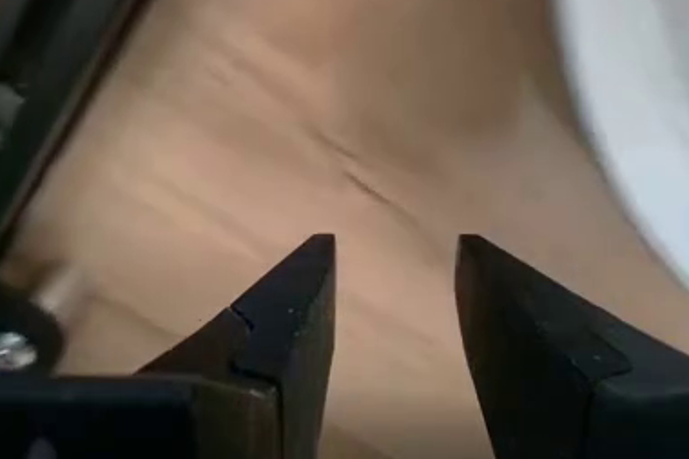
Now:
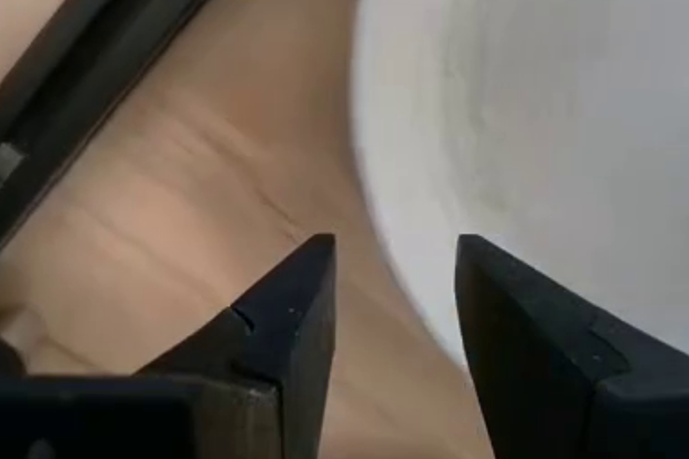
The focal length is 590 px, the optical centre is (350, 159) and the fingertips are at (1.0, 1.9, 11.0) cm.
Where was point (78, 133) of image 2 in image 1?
[80, 66]
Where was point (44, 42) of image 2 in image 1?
out of view
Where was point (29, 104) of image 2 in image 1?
[16, 34]
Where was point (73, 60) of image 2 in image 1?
out of view
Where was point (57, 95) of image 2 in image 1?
[47, 21]
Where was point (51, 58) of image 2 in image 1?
out of view
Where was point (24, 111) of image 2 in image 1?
[12, 43]
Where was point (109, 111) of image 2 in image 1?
[115, 39]
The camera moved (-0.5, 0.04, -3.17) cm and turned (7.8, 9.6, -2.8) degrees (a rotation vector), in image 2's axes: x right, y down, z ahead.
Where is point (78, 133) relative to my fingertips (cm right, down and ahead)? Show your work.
In image 1: (80, 66)
Lens distortion: small
Corrected for the turn = (80, 66) rotated by (-7.8, -9.6, 2.8) degrees = (-42, 126)
Disparity in x = -42 − 78 = -120 px
Pixels from centre = -42 − 350 = -392 px
Depth = (focal length × move right − pixels from centre × move ahead) / disparity = (590 × (-0.5) − (-392) × (-3.17)) / (-120) = (-295 − 1242.64) / (-120) = -1537.64 / (-120) = 12.8 cm
Right of the camera = (x − centre x) × depth / focal length = (78 − 350) × 12.8 / 590 = -5.9 cm
Down from the camera = (y − centre y) × depth / focal length = (133 − 159) × 12.8 / 590 = -0.6 cm
Offset = (right, down, depth) − fingertips = (-5.9, -0.6, 12.8) − (1.0, 1.9, 11.0) = (-6.9, -2.5, 1.8) cm
Is that point where the fingertips would close? no
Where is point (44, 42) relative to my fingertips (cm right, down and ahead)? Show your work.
In image 1: out of view, so can't triangulate
Depth by eye ≈ 12.0 cm
Right of the camera = (x − centre x) × depth / focal length = (44 − 350) × 12.0 / 590 = -6.2 cm
Down from the camera = (y − centre y) × depth / focal length = (42 − 159) × 12.0 / 590 = -2.4 cm
Offset = (right, down, depth) − fingertips = (-6.2, -2.4, 12.0) − (1.0, 1.9, 11.0) = (-7.2, -4.3, 1.0) cm
Is that point where the fingertips would close? no
